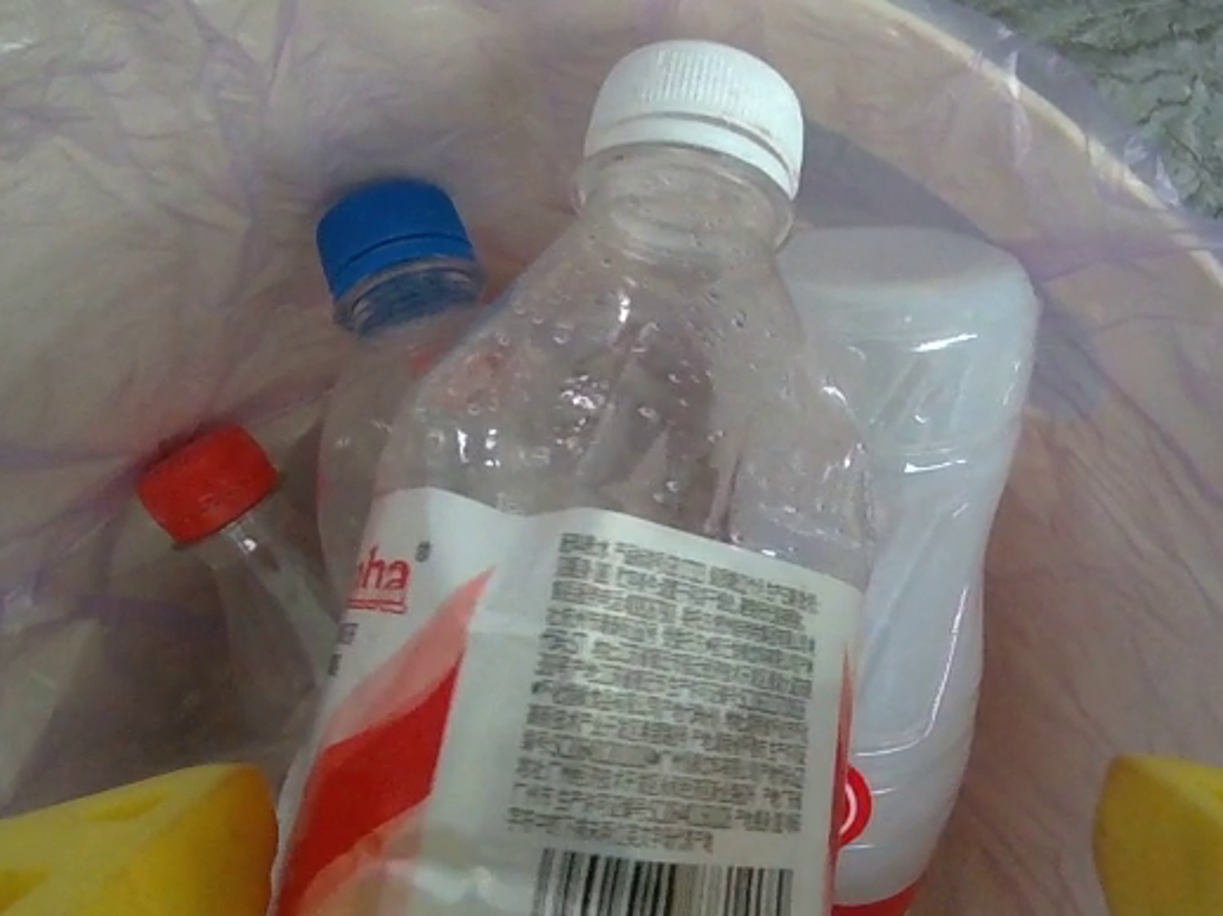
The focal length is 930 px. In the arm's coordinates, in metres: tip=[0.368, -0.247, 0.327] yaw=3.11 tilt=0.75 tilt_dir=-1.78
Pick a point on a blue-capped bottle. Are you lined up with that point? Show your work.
Blue-capped bottle: at (397, 253)
Spot straight below the gripper: (680, 815)
Offset right in the image ≈ -0.044 m
Offset up in the image ≈ 0.099 m
Image right, in the arm's axes = (cos(yaw), sin(yaw)) = (cos(3.11), sin(3.11)) = (-1.000, 0.032)
Image up, in the arm's axes = (-sin(yaw), cos(yaw)) = (-0.032, -1.000)
Move = offset right × image right + offset up × image up = -0.044 × (-1.000, 0.032) + 0.099 × (-0.032, -1.000) = (0.041, -0.100) m
Target = tip + move = (0.368, -0.247) + (0.041, -0.100) = (0.409, -0.347) m
Distance to move = √(0.041² + (-0.100)²) = 0.108 m
Lined up (within 0.02 m)? 0.108 ≥ 0.02, so no
